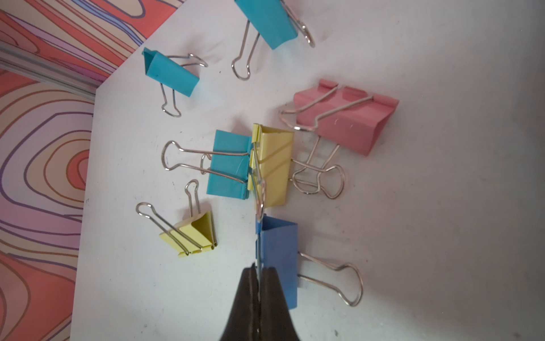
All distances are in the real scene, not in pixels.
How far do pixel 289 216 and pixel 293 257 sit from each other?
0.030 meters

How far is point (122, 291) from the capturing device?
270 mm

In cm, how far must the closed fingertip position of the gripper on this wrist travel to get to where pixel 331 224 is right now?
5.7

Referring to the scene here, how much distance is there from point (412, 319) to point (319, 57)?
16.1 cm

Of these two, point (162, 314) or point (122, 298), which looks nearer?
point (162, 314)

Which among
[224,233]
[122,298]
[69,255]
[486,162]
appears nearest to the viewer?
[486,162]

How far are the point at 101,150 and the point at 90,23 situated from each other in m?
0.210

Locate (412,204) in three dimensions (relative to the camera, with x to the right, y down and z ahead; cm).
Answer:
(8.2, 1.7, 10.4)

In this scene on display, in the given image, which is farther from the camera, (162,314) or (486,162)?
(162,314)

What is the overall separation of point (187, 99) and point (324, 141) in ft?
0.577

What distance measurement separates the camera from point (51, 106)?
422 millimetres

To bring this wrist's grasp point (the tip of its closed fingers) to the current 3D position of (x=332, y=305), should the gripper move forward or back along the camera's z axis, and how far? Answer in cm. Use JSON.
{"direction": "forward", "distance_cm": 2.6}

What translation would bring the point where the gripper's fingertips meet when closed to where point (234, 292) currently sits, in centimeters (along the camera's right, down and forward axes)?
(-2.6, 4.7, 6.9)

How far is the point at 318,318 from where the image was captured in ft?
0.410

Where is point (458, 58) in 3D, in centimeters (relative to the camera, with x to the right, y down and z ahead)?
(10.2, -5.4, 9.9)

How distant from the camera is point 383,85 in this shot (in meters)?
0.117

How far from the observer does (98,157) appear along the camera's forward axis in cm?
38.7

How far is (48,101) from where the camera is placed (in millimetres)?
419

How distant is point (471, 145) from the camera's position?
9.3 centimetres

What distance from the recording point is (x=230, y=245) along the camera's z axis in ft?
0.565

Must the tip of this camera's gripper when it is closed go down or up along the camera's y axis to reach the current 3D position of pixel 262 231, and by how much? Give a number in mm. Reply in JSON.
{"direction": "up", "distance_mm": 18}

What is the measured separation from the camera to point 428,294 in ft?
0.318

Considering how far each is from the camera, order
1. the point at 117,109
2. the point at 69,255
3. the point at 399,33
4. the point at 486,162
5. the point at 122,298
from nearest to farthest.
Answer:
the point at 486,162 → the point at 399,33 → the point at 122,298 → the point at 117,109 → the point at 69,255

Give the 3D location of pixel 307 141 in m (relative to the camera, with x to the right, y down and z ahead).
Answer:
(0.033, -0.019, 0.140)

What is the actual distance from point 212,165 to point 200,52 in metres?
0.142

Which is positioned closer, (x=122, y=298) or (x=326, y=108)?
(x=326, y=108)

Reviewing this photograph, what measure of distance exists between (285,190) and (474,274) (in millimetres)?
101
